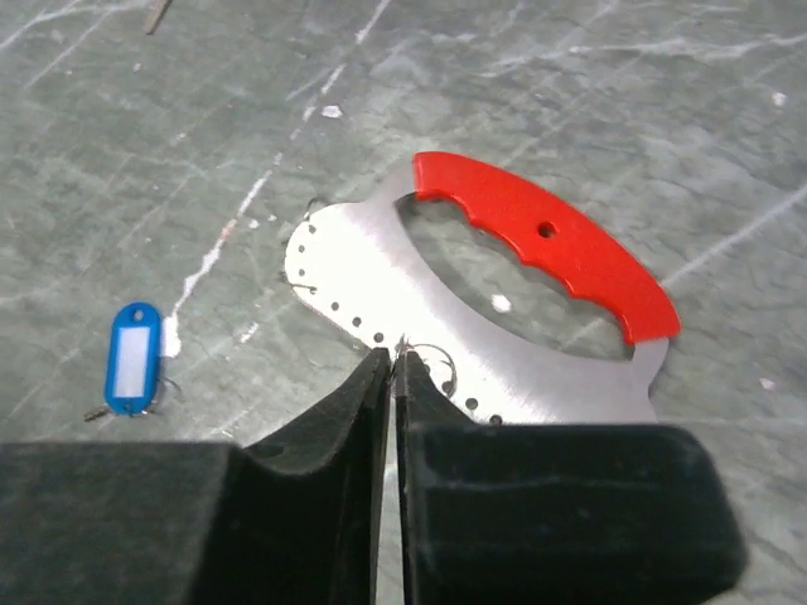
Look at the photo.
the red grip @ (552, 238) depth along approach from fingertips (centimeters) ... 5.6
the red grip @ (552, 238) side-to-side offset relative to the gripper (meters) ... right by 0.056
